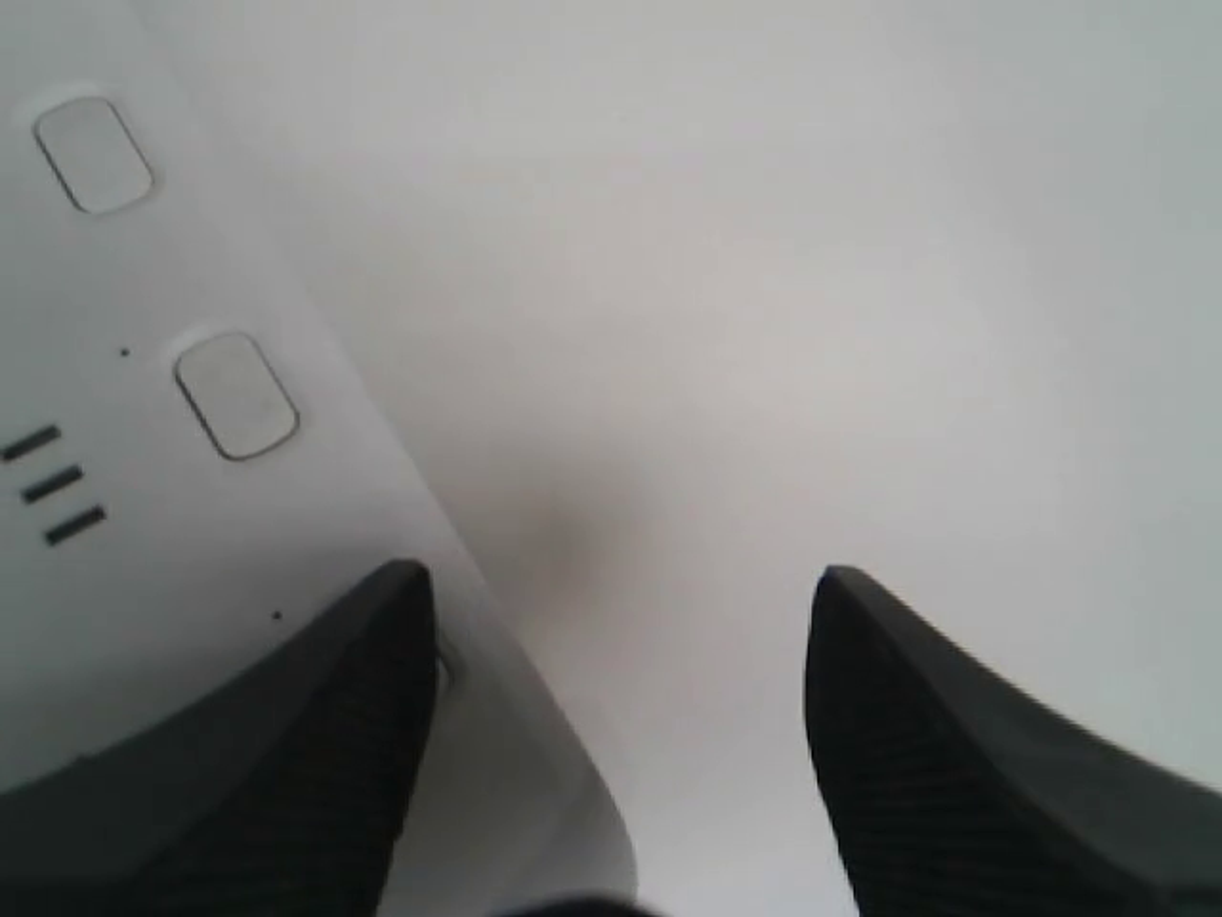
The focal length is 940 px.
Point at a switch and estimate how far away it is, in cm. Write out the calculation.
Pixel: (239, 396)
Edge pixels: (204, 342), (268, 449)
Size in the image = sqrt((268 - 204)**2 + (449 - 342)**2) = 125 px
Actual size ~ 1.6 cm
Depth = focal length * actual size / size in the image = 940 * 1.6 / 125 = 12.0 cm
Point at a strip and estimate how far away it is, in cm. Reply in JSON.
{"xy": [174, 575], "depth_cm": 11.7}
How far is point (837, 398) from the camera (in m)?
0.174
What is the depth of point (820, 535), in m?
0.167
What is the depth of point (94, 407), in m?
0.119
